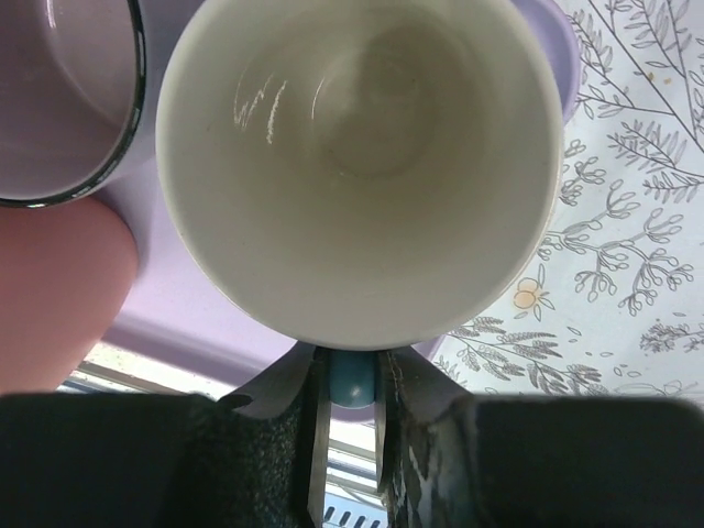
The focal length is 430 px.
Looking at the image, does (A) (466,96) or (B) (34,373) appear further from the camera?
(B) (34,373)

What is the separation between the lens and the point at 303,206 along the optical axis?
13.0 centimetres

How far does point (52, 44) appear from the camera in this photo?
173 millimetres

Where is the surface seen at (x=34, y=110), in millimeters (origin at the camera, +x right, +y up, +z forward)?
(-114, 56, 151)

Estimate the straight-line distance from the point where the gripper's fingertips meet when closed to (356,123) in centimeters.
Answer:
7.2

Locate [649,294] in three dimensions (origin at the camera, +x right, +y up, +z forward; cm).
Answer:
(14.3, -1.2, 20.8)

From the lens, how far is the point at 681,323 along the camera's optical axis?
0.702 ft

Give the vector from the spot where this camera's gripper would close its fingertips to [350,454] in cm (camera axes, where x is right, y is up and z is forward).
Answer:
(-0.3, -10.2, 12.8)

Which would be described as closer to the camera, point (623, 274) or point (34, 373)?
point (34, 373)

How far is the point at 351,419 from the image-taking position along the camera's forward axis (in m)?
0.245

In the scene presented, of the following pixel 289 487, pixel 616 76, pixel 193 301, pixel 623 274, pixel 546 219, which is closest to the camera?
pixel 289 487

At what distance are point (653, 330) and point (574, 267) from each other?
5.8 centimetres

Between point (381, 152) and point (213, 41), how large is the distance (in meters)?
0.089

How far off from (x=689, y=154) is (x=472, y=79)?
0.133 m

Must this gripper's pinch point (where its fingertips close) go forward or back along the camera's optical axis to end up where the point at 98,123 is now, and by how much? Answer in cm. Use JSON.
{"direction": "forward", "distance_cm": 2.5}

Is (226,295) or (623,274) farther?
(623,274)

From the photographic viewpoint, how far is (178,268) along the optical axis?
8.76 inches

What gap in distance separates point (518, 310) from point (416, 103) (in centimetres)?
12.2

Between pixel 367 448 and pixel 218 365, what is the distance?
108 mm

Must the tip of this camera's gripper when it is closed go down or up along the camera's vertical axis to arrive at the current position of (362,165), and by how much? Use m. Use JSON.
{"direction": "up", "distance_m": 0.058}

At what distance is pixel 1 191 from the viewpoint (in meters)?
0.116

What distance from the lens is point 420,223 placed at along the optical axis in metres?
0.126

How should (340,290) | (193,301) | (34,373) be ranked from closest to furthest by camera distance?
(340,290) < (34,373) < (193,301)

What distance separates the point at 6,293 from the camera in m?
0.137

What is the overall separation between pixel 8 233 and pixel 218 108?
11.1cm

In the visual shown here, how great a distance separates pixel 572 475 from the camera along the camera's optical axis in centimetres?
3.0

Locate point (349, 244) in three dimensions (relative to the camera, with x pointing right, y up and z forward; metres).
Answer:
(-0.002, 0.007, 0.126)
